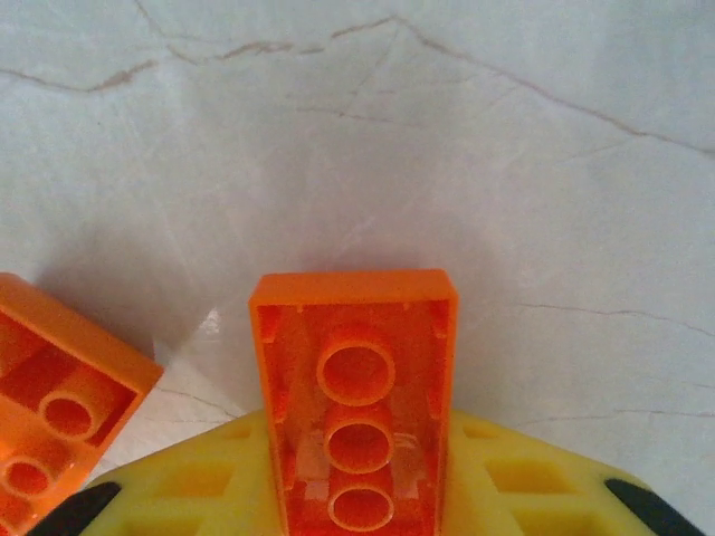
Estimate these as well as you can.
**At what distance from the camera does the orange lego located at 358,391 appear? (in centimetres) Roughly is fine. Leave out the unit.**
7

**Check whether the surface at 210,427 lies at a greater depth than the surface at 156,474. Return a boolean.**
True

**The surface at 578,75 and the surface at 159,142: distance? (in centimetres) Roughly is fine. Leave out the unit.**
7

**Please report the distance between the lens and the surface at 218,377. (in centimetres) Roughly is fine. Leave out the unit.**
9

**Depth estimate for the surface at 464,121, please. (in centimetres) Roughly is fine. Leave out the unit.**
7

